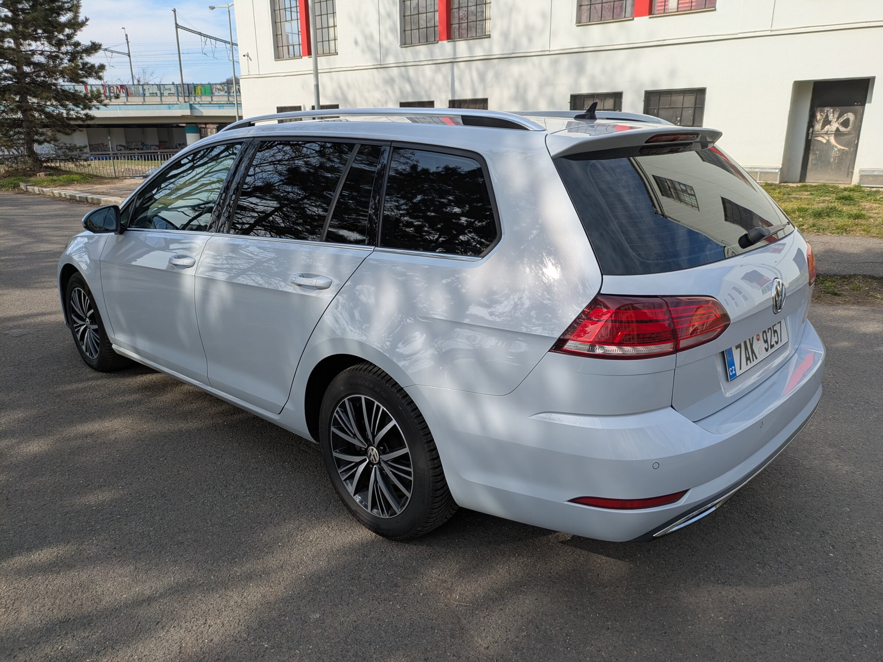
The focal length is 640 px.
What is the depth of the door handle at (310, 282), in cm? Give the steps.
Edges: (289, 278), (331, 284)
True size ≈ 14.4 cm
Size in pixels = sqrt((331 - 289)^2 + (284 - 278)^2) = 42 px
Depth = focal length * true size / size in pixels = 640 * 14.4 / 42 = 219.4 cm
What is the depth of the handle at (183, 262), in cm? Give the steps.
Edges: (168, 260), (195, 263)
True size ≈ 11.8 cm
Size in pixels = sqrt((195 - 168)^2 + (263 - 260)^2) = 27 px
Depth = focal length * true size / size in pixels = 640 * 11.8 / 27 = 279.7 cm
